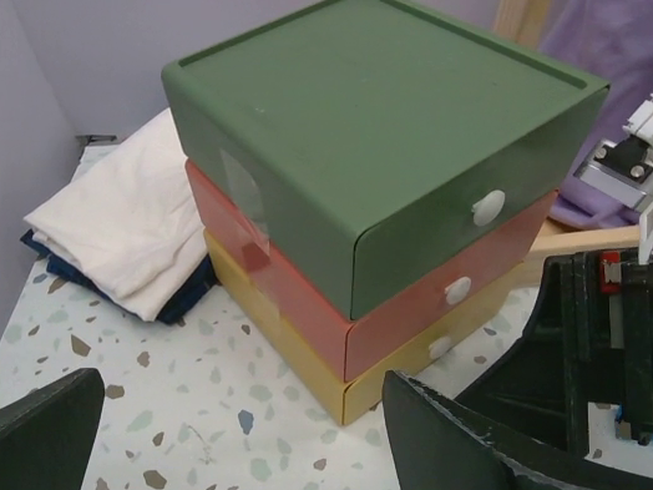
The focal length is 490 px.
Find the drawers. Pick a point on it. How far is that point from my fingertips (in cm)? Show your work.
Where the fingertips would meet: at (241, 383), depth ≈ 14.8 cm
Drawers: at (385, 162), depth ≈ 24.2 cm
Forward = object depth − fingertip depth = 24.2 − 14.8 = 9.4 cm
Right of the fingertips ≈ 6.7 cm
Down from the fingertips ≈ -9.5 cm
Straight-line distance = √(forward² + right² + down²) = √(9.4² + 6.7² + (-9.5)²) = 14.9 cm
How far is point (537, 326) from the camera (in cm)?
23.7
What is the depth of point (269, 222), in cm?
29.5
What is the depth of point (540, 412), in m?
0.245
